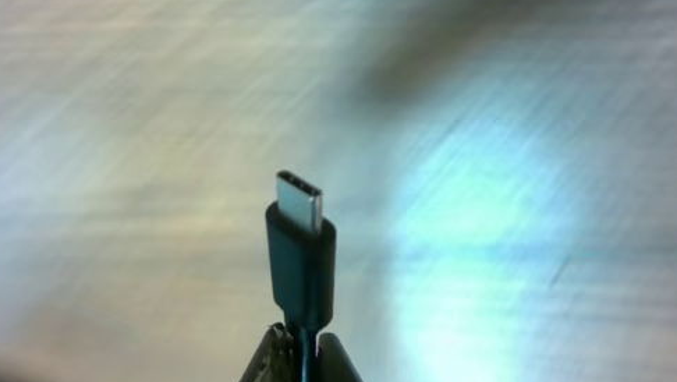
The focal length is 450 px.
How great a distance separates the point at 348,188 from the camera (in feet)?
0.436

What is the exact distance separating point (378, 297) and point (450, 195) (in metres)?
0.051

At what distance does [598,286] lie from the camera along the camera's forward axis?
13.1cm

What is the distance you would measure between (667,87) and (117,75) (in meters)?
0.137

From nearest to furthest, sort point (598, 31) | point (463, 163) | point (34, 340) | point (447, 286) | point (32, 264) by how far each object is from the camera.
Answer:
1. point (598, 31)
2. point (463, 163)
3. point (447, 286)
4. point (32, 264)
5. point (34, 340)

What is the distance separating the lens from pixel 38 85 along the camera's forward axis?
0.458ft

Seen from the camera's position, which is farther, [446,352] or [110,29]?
[446,352]

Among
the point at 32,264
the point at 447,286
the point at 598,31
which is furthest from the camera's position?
the point at 32,264

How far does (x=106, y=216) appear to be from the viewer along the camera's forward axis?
17.1 cm

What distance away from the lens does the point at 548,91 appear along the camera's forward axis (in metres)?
0.102

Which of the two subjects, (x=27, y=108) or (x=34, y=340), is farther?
(x=34, y=340)

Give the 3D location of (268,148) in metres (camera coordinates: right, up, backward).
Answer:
(-0.021, 0.012, -0.131)

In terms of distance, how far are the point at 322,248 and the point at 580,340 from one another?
0.366 ft

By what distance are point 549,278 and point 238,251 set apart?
0.101 m

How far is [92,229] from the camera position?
0.179 m

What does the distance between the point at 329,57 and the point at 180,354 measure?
0.177 meters

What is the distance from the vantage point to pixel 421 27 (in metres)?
0.101

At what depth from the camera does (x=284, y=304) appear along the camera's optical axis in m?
0.083

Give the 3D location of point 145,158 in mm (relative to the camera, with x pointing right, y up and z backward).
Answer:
(-64, 11, -147)

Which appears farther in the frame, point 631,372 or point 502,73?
point 631,372

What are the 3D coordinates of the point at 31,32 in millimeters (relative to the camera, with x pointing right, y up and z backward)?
(-91, 47, -128)

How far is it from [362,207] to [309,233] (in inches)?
2.50

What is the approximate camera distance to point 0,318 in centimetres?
25.7
